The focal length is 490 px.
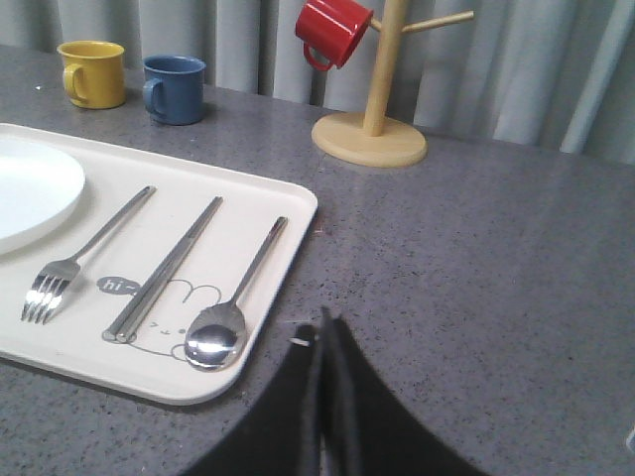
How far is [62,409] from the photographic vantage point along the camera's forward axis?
271 mm

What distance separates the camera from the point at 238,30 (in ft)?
2.354

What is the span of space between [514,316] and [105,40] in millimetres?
740

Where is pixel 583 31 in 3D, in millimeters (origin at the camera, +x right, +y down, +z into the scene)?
(337, -245, 617)

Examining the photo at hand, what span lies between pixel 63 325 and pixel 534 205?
466mm

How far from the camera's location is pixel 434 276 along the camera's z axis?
409mm

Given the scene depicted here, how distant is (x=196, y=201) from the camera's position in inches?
18.23

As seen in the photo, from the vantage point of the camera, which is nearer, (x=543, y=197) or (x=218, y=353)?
(x=218, y=353)

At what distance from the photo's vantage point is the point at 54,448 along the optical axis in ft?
0.827

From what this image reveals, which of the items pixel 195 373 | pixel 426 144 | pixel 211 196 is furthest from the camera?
pixel 426 144

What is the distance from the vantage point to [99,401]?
0.912ft

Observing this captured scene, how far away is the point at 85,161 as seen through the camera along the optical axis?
0.505 m

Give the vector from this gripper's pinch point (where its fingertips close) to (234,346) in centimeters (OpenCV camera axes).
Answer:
(-5.3, 4.4, 19.3)

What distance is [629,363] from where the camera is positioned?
0.349 meters

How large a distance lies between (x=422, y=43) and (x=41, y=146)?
0.481 m

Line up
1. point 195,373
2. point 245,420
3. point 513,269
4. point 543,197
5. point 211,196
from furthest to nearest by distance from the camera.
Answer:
point 543,197 → point 211,196 → point 513,269 → point 195,373 → point 245,420

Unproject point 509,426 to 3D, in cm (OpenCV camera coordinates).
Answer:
(11.6, 11.9, 29.3)

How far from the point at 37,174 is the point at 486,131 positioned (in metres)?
0.564

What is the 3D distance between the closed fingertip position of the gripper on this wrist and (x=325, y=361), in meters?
0.024

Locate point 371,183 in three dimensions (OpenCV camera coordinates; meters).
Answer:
(0.063, -0.047, 0.537)

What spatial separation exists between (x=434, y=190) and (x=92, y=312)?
36.3 centimetres

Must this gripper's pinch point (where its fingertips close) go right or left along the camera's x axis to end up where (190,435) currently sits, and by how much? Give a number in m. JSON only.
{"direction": "left", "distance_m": 0.070}

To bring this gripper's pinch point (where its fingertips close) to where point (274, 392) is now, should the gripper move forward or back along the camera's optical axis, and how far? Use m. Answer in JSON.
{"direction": "back", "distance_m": 0.034}

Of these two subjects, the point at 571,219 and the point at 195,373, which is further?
the point at 571,219

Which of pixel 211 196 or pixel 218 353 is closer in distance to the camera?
pixel 218 353

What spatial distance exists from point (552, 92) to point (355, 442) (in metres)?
0.694

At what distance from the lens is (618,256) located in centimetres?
46.7
